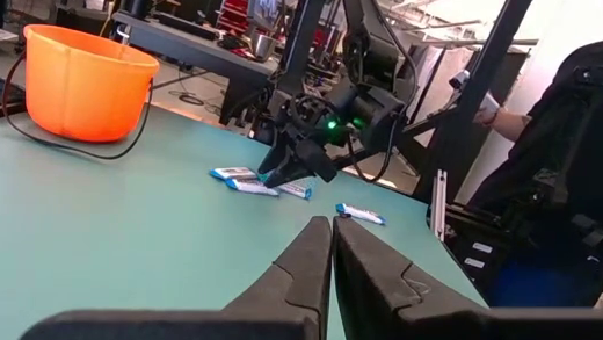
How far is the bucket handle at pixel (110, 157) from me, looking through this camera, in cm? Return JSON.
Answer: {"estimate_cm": 54.1}
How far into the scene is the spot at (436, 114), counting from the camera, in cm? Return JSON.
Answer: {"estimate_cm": 84.2}
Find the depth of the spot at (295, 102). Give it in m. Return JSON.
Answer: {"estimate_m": 0.532}
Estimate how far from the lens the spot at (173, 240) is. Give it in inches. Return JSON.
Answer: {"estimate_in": 16.6}
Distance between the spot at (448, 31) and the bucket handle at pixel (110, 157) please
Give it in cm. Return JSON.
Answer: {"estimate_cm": 512.6}
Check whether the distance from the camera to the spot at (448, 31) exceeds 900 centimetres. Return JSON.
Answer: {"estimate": false}
